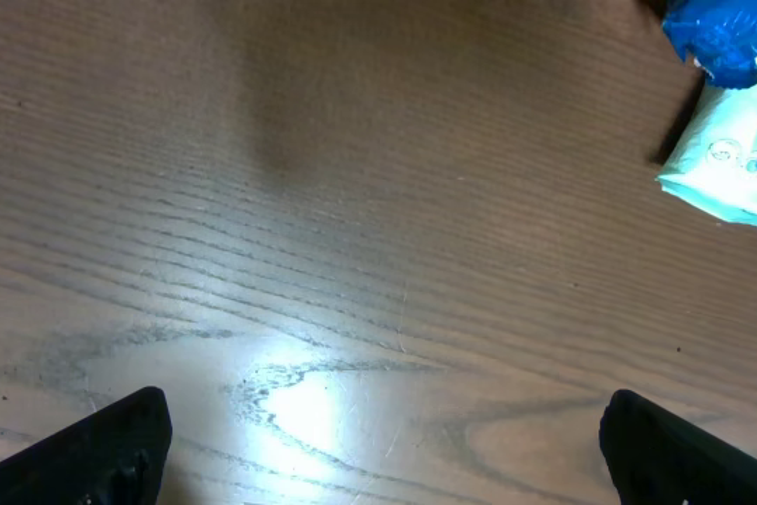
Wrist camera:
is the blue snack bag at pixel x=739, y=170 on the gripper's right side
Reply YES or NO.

YES.

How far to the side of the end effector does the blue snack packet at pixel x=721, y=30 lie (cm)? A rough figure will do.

13 right

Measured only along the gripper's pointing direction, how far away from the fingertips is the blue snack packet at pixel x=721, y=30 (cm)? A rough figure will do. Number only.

13

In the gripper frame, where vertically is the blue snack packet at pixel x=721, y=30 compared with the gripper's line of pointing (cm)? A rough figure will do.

7 up

